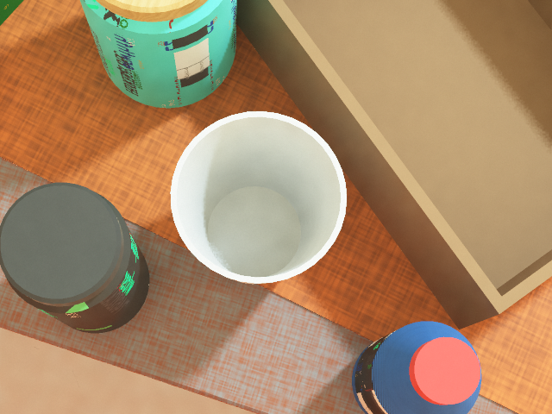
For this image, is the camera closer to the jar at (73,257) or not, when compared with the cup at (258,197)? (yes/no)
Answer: Yes
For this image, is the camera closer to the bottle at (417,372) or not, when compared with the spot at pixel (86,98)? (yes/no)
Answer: Yes
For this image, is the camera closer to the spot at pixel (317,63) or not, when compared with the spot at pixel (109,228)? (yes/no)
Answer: No
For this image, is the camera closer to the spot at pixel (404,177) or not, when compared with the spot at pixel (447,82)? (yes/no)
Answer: Yes
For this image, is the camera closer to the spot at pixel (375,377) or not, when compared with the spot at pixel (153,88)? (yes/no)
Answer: Yes
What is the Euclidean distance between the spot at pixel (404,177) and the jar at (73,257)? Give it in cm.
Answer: Roughly 17.5 cm
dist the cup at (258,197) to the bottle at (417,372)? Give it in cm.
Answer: Roughly 18.7 cm
